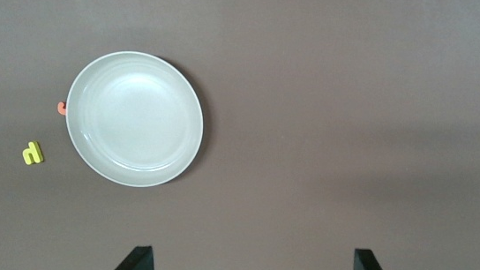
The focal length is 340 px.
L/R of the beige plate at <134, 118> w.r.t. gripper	left
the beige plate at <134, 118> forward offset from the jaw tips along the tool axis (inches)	14
